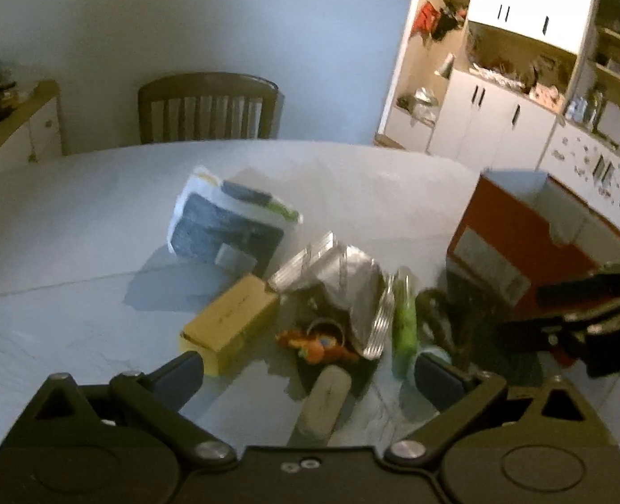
From the lens, the point at (371, 347) is about 9.1 inches away.
Measured point to point, the point at (402, 129) and the point at (333, 180) are 109.3 inches apart.
The point at (177, 291) has a depth from the camera of 10.3 inches.
The range from the camera to the point at (333, 180) is 18.7 inches.
Of the point at (402, 129) and the point at (267, 81), the shallower in depth is the point at (267, 81).
The point at (349, 64) and the point at (225, 19) differ in depth, and the closer of them is the point at (225, 19).
